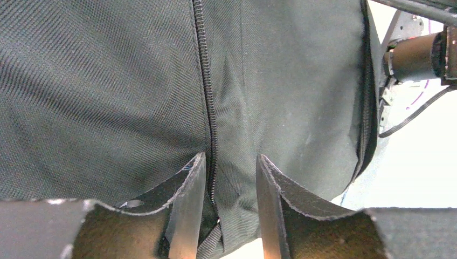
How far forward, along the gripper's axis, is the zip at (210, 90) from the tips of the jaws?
0.041 metres
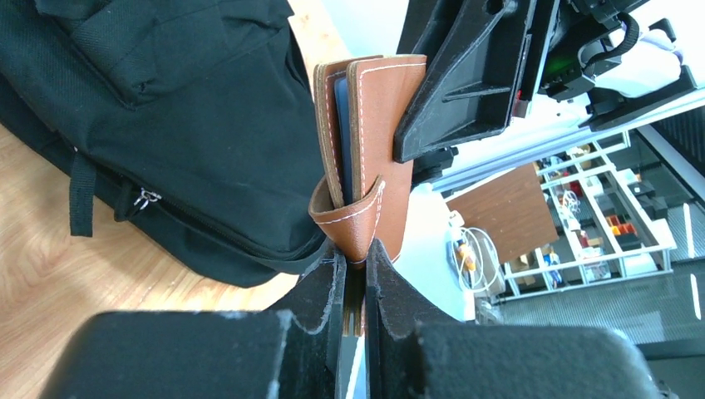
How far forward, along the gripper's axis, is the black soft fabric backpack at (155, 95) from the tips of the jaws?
0.099 metres
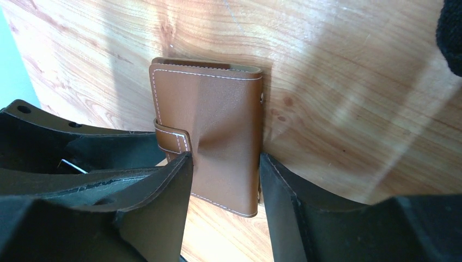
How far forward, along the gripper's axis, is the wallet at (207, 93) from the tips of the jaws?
0.019 metres
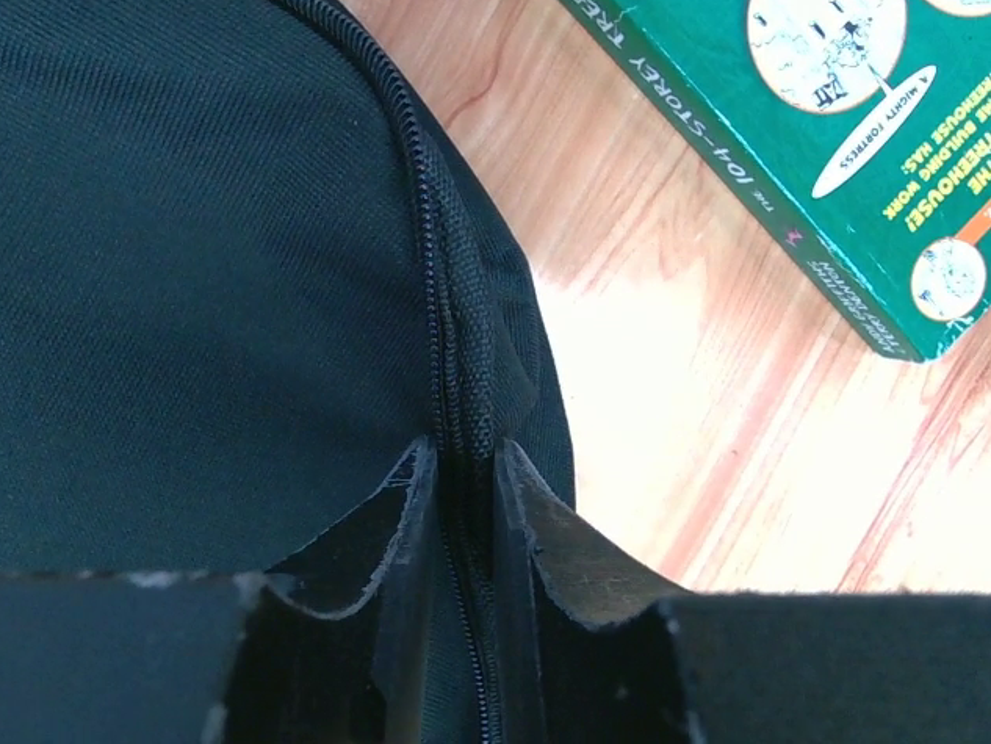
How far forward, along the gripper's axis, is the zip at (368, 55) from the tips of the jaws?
0.075 metres
